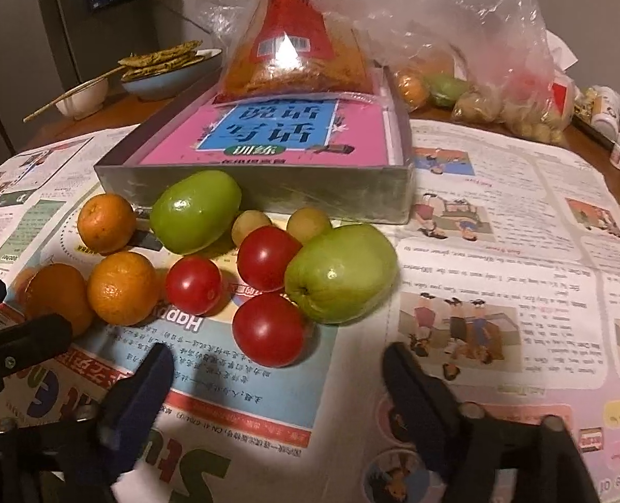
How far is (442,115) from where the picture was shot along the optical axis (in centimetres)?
31.5

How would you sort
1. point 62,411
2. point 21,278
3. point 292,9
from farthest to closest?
point 292,9 > point 21,278 > point 62,411

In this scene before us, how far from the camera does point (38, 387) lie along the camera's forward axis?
112 mm

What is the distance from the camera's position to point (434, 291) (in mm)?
156

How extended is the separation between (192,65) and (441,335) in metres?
0.468

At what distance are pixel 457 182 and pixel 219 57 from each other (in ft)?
1.387

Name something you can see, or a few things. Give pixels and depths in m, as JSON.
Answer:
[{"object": "snack bag", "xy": [294, 50], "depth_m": 0.296}, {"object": "pink book", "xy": [273, 138], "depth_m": 0.259}]

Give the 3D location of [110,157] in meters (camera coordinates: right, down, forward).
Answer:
(-0.158, -0.078, 0.210)

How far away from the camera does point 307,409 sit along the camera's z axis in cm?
11.7

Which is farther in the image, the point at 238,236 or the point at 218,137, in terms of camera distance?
the point at 218,137

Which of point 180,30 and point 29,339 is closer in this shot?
point 29,339

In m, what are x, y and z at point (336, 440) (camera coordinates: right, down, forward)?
(0.012, 0.073, 0.107)

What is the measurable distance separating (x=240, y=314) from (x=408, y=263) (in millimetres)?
95

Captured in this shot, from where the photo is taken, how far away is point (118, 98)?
19.24 inches

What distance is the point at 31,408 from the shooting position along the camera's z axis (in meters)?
0.103

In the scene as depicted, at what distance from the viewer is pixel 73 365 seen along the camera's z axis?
0.124 meters

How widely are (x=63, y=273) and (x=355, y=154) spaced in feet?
0.688

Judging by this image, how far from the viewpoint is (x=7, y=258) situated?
0.606 ft
